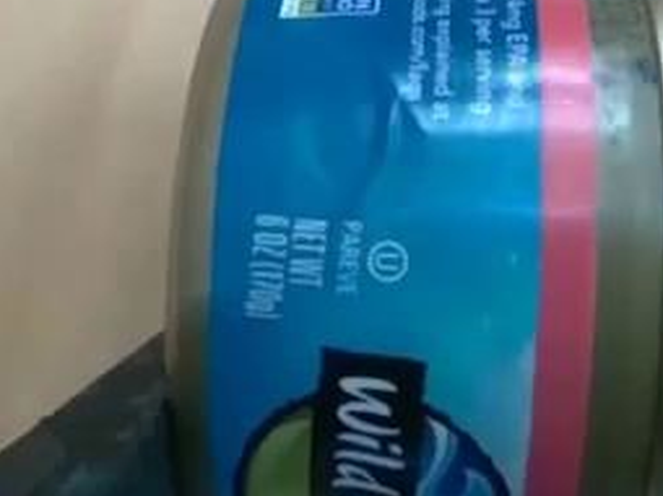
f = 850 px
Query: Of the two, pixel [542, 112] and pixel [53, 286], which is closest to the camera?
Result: pixel [542, 112]
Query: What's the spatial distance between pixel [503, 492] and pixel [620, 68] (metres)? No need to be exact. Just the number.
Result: 0.04
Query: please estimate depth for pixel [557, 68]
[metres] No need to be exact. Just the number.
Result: 0.08
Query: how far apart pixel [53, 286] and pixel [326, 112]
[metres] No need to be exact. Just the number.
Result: 0.05
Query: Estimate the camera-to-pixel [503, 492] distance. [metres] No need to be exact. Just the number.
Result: 0.08
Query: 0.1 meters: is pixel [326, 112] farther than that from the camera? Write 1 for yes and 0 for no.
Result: 0
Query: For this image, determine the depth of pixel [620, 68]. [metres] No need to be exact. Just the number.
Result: 0.08
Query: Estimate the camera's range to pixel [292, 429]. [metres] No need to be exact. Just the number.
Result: 0.08
